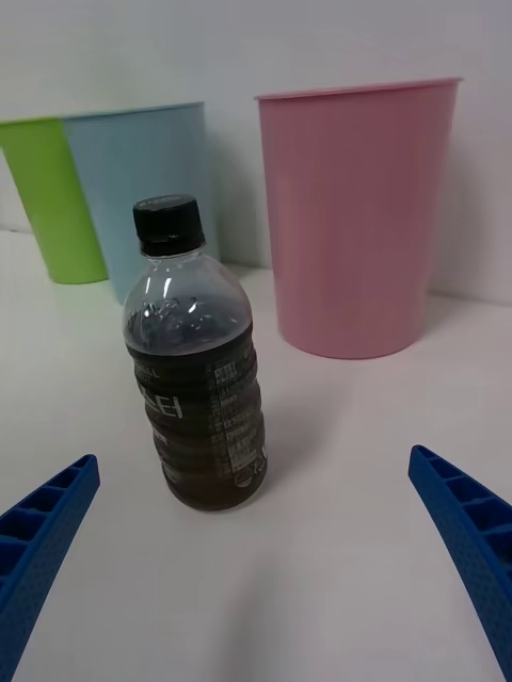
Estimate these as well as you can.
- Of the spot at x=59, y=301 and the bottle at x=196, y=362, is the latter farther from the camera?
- no
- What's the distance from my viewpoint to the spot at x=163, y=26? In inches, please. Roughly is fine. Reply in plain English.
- Close to 20 in.
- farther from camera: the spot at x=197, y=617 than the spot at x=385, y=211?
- no
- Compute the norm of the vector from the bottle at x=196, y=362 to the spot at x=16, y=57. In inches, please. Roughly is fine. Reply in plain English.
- It comes to 30 in.
